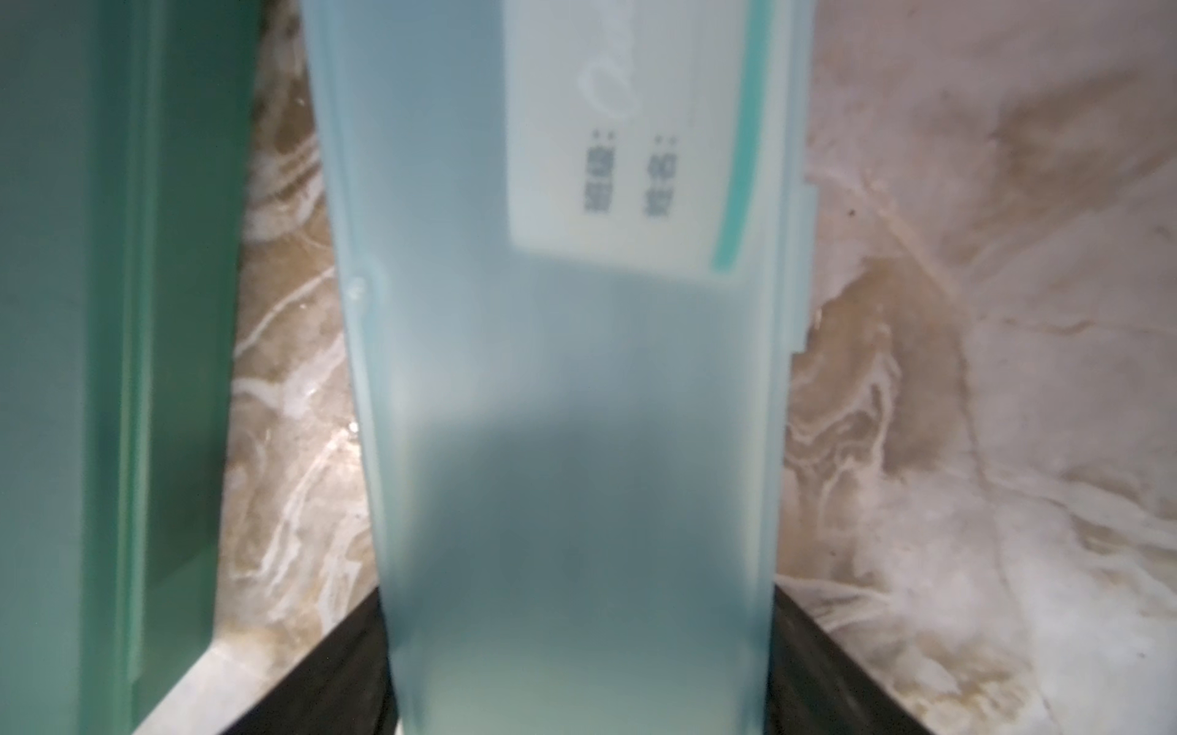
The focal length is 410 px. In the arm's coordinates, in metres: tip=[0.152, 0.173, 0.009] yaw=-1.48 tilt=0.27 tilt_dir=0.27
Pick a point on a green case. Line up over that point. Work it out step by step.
Green case: at (124, 80)
Spot straight below the gripper: (582, 596)
Error right in the picture: about -0.061 m
Error up in the picture: about 0.092 m
Picture right, in the arm's axes = (cos(yaw), sin(yaw)) = (cos(-1.48), sin(-1.48)) = (0.091, -0.996)
Picture up, in the arm's axes = (-sin(yaw), cos(yaw)) = (0.996, 0.091)
Move = error right * picture right + error up * picture up = -0.061 * (0.091, -0.996) + 0.092 * (0.996, 0.091) = (0.086, 0.069) m
New position = tip + move = (0.152, 0.173) + (0.086, 0.069) = (0.238, 0.242) m
Distance to move = sqrt(0.086^2 + 0.069^2) = 0.110 m
Already lined up (within 0.02 m)? 0.110 >= 0.02, so no
